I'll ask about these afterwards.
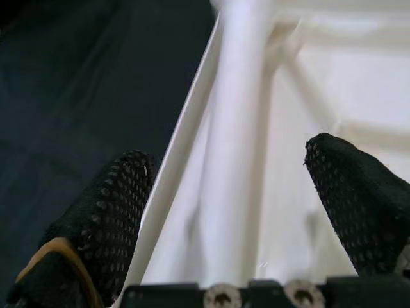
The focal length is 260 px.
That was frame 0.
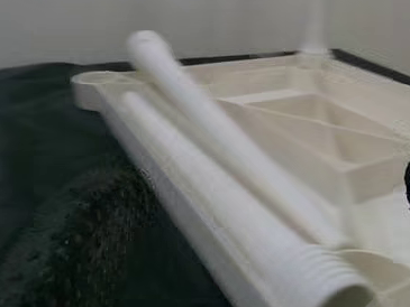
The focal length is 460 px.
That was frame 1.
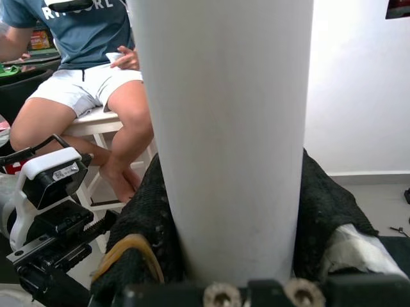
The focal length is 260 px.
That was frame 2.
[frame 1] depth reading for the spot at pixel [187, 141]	39 cm.
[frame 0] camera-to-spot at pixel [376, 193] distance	6 cm.
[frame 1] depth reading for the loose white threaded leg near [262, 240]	27 cm.
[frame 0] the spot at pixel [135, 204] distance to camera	8 cm.
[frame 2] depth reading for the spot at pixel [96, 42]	93 cm.
